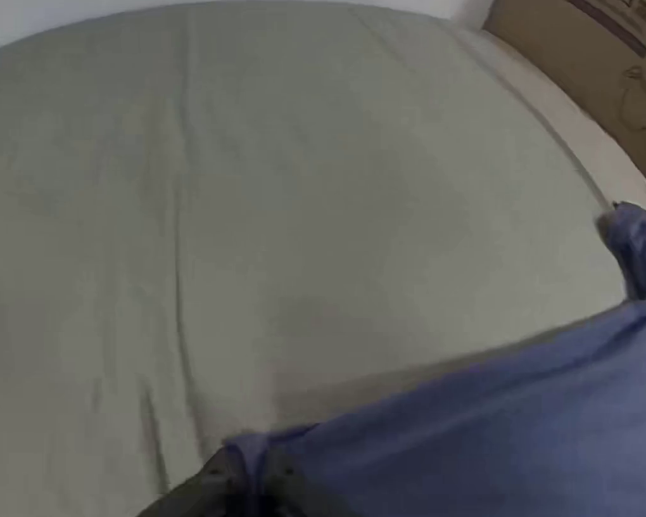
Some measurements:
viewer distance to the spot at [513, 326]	224 mm
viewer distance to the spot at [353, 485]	149 mm
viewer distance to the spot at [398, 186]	271 mm
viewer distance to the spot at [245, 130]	272 mm
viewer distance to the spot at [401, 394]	177 mm
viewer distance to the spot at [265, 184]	241 mm
